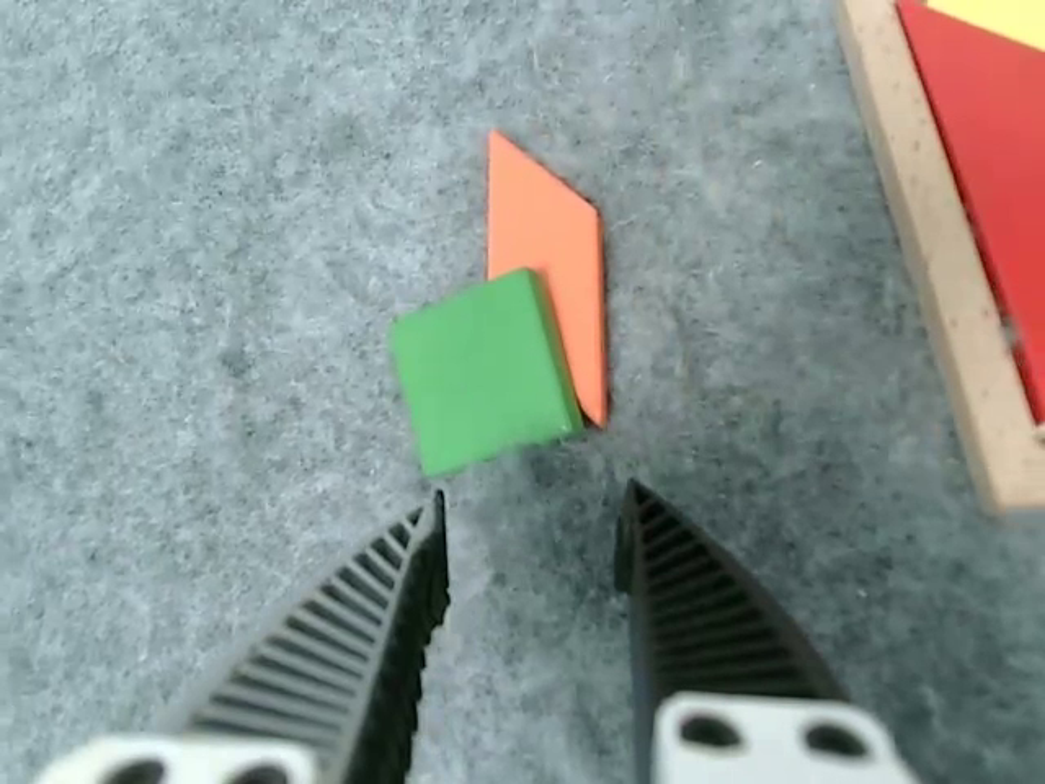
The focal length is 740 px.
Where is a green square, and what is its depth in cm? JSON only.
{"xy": [487, 391], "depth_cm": 15.0}
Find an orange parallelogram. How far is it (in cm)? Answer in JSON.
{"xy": [542, 227], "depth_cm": 16.1}
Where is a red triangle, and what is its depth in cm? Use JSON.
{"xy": [982, 77], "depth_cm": 14.7}
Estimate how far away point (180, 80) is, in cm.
20.6
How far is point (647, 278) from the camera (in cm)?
15.9
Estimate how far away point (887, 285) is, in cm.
14.7
